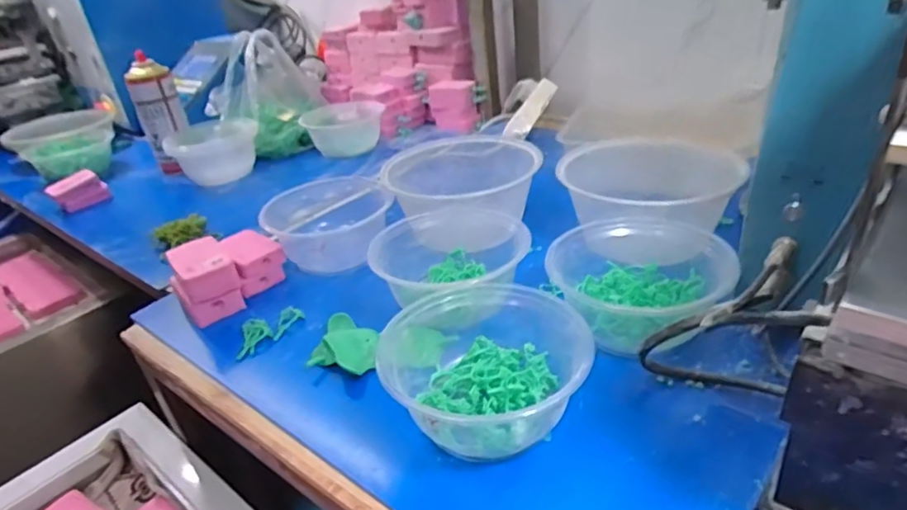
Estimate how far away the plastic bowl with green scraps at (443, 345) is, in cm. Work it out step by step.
Edge pixels: (374, 356), (595, 355)
Actual span ≈ 15.0 cm
Span in pixels = √((595 − 374)² + (356 − 355)²) = 221 px
Focal length ≈ 570 px
Depth = focal length × actual span ÷ span in pixels = 570 × 15.0 ÷ 221 = 38.7 cm
